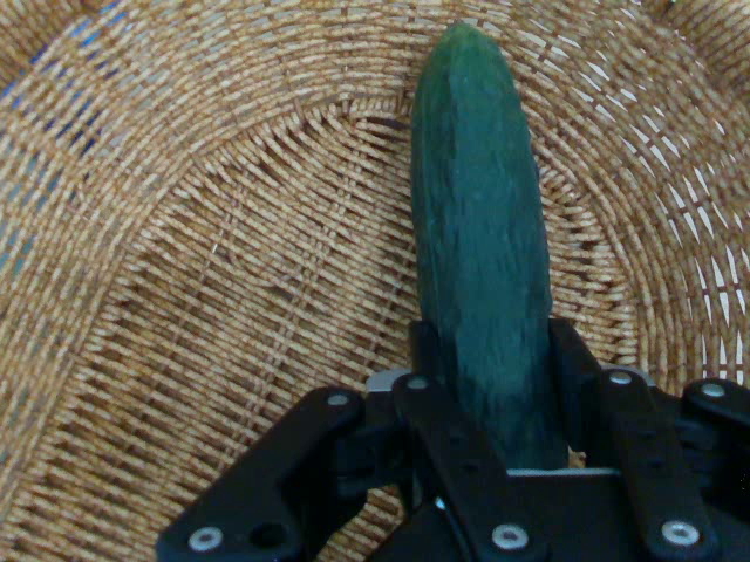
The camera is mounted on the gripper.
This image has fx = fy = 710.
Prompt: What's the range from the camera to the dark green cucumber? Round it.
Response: 18 centimetres

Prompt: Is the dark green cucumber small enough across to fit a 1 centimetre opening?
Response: nope

